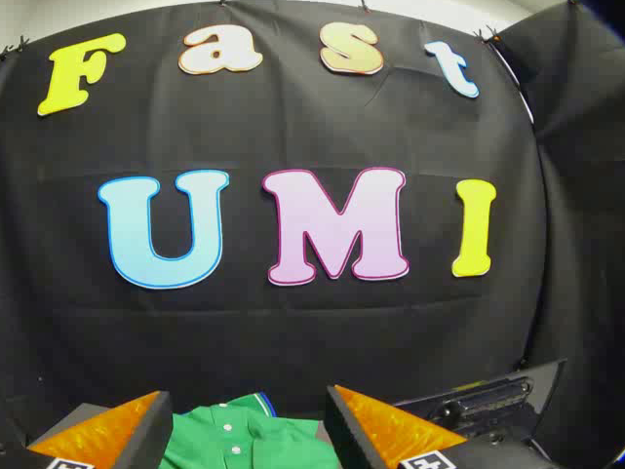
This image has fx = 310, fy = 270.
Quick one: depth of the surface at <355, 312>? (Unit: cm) 77.4
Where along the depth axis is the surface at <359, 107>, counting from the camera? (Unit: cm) 77.9
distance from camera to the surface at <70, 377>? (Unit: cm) 59.8
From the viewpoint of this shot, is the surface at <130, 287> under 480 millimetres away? no
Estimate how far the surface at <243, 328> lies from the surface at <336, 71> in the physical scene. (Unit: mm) 822
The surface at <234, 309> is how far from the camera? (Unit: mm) 714
